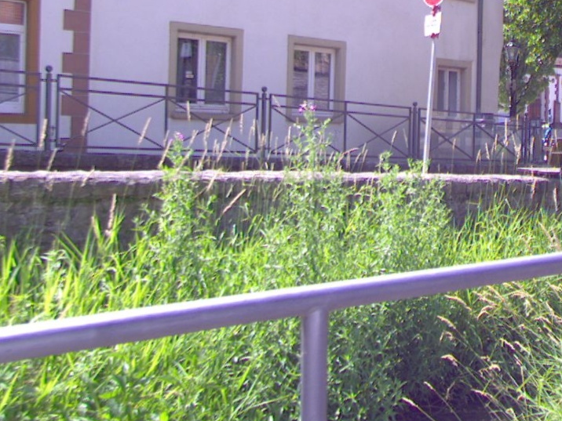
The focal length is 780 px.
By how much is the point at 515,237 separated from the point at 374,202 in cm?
182

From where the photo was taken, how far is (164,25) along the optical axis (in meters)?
13.3

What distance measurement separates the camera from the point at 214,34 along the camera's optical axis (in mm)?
13940

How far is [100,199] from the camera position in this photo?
5980 millimetres

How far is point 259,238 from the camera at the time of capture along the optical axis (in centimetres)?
600

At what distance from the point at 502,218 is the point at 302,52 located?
8.39 meters

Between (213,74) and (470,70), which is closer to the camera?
(213,74)

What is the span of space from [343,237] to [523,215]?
1970 mm

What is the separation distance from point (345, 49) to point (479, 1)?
167 inches

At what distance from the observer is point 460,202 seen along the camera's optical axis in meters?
7.68

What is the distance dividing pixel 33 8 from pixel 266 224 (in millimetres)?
7759

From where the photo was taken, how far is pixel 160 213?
19.1ft

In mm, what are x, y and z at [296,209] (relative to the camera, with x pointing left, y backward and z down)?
(-117, -5421, -8)

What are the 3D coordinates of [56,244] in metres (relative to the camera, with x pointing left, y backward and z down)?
(1.49, -5.81, 0.20)

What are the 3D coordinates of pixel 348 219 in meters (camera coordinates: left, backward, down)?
(-0.59, -6.69, 0.07)

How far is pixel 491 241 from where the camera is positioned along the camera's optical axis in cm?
695

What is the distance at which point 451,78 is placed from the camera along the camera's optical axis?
17.4 meters

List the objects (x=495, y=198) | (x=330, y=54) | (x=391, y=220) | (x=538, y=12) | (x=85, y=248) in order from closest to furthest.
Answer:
(x=85, y=248)
(x=391, y=220)
(x=495, y=198)
(x=330, y=54)
(x=538, y=12)

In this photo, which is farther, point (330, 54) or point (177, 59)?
point (330, 54)

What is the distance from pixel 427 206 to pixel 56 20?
818 centimetres

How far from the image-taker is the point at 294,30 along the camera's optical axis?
14728mm

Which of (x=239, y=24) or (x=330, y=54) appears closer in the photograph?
(x=239, y=24)

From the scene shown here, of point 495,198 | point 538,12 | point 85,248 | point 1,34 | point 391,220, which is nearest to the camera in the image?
point 85,248
